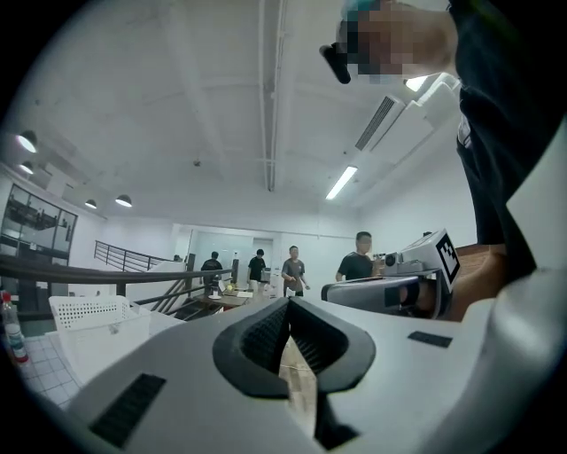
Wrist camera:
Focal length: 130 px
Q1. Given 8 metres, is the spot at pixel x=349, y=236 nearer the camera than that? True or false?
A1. True.

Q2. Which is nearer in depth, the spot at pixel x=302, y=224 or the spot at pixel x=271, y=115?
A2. The spot at pixel x=271, y=115.

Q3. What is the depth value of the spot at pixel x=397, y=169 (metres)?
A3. 2.26 metres.

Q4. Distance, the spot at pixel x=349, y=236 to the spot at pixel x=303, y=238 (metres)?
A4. 1.44 metres.

